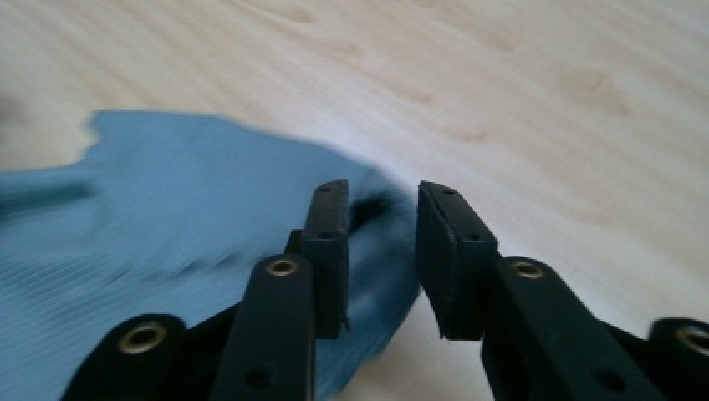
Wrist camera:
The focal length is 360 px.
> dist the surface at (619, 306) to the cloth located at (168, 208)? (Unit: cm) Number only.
19.1
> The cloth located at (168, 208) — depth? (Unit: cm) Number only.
15.6
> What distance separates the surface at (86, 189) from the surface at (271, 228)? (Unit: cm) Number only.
9.0
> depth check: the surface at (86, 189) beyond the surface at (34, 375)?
Yes.
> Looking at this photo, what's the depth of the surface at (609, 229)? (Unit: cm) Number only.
15.8
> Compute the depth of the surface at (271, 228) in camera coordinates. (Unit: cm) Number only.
14.4
